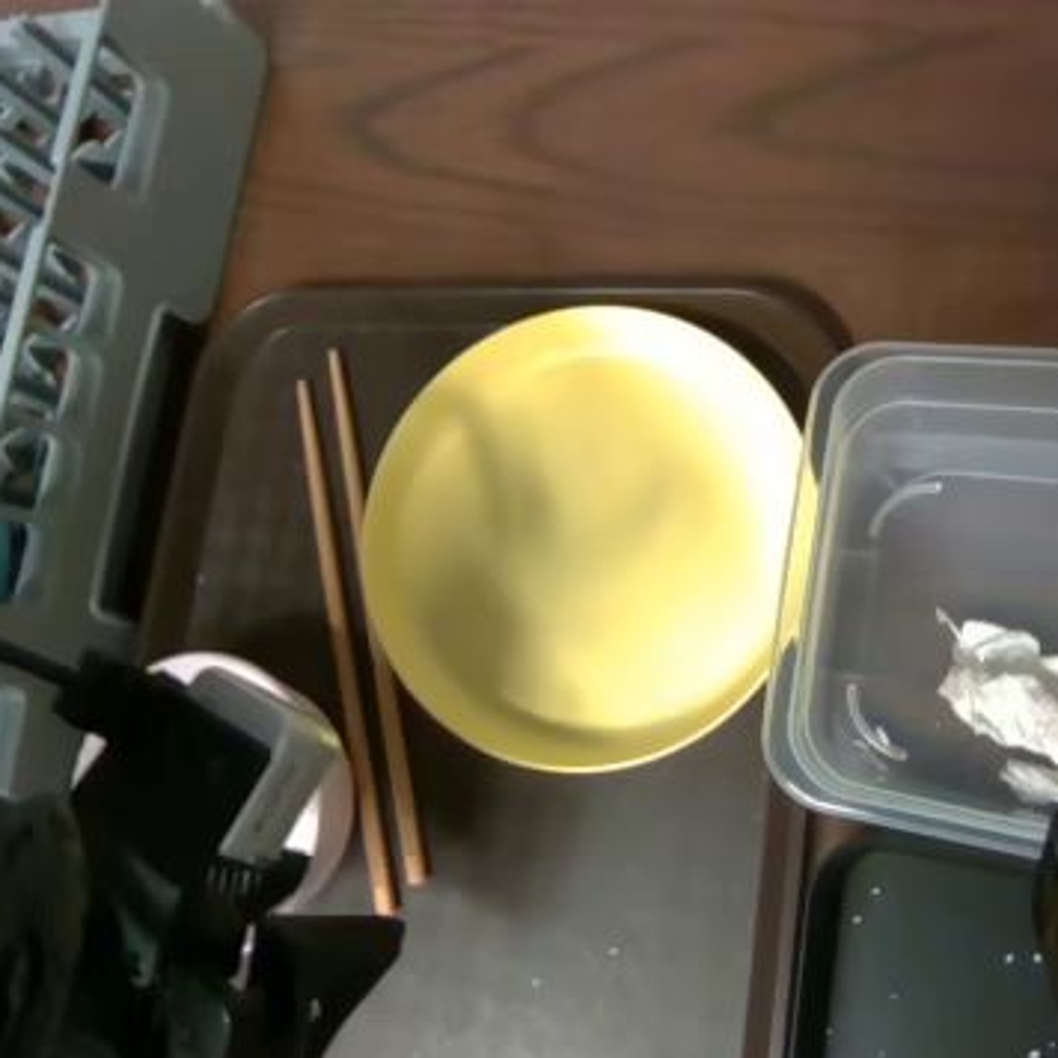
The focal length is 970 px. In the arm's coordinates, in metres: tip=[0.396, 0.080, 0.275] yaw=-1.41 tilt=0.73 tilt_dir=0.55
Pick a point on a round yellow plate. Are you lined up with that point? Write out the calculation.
Round yellow plate: at (578, 509)
Spot straight below the gripper: (793, 799)
Gap right in the image ≈ -0.082 m
Gap up in the image ≈ 0.115 m
Image right, in the arm's axes = (cos(yaw), sin(yaw)) = (cos(-1.41), sin(-1.41)) = (0.160, -0.987)
Image up, in the arm's axes = (-sin(yaw), cos(yaw)) = (0.987, 0.160)
Move = gap right × image right + gap up × image up = -0.082 × (0.160, -0.987) + 0.115 × (0.987, 0.160) = (0.100, 0.099) m
New position = tip + move = (0.396, 0.080) + (0.100, 0.099) = (0.496, 0.179) m
Distance to move = √(0.100² + 0.099²) = 0.141 m
Lined up (within 0.02 m)? 0.141 ≥ 0.02, so no
